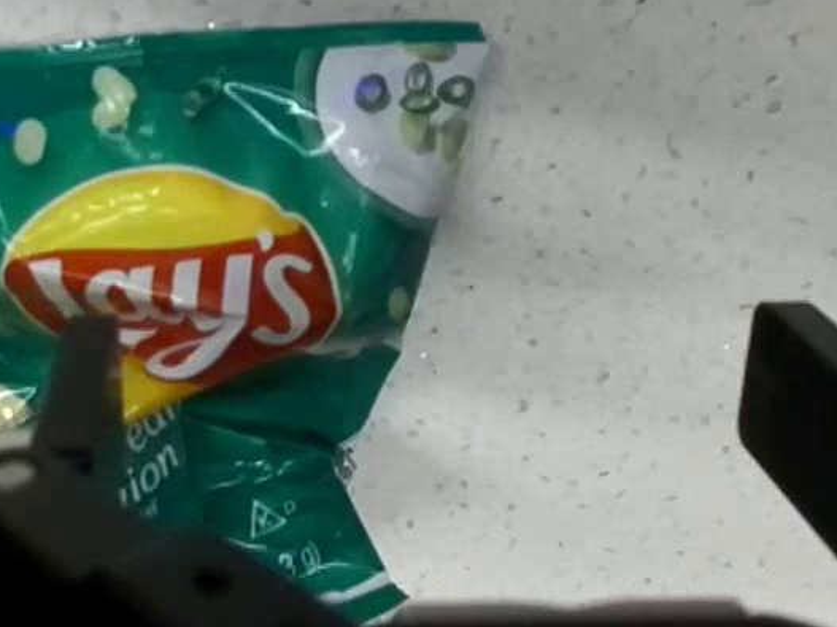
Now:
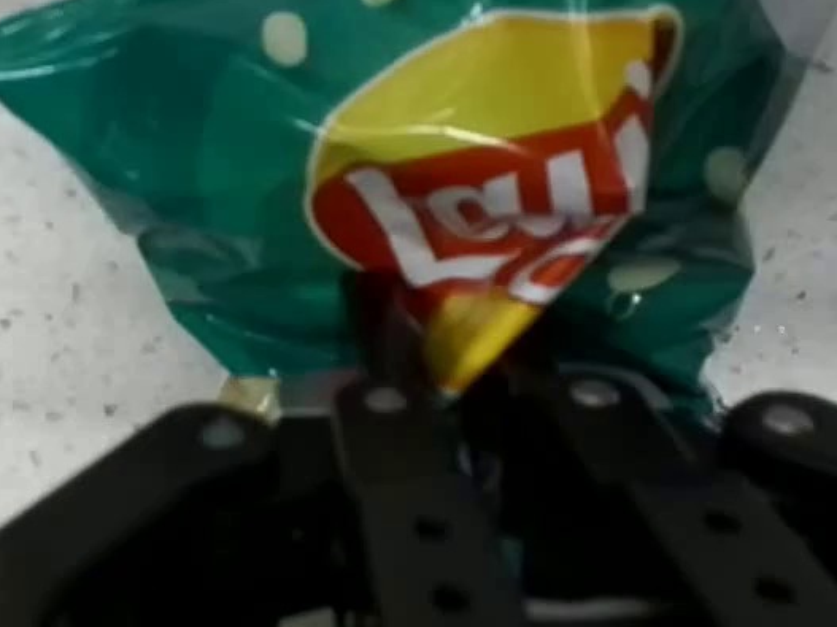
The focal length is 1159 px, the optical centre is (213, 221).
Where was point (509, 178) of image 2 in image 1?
[135, 261]
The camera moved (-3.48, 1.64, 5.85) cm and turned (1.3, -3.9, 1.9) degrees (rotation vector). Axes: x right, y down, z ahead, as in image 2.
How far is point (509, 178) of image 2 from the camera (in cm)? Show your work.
Same point in image 1: (135, 261)
Lens distortion: small
Corrected for the turn = (135, 261) rotated by (-1.3, 3.9, -1.9) degrees = (216, 288)
Shift in x = 216 - 509 = -293 px
Pixels from centre = 216 - 213 = 3 px
Depth = (focal length * move right - pixels from centre * move ahead) / shift = (1159 * (-3.48) - 3 * 5.85) / (-293) = (-4033.32 - 17.55) / (-293) = -4050.87 / (-293) = 13.8 cm
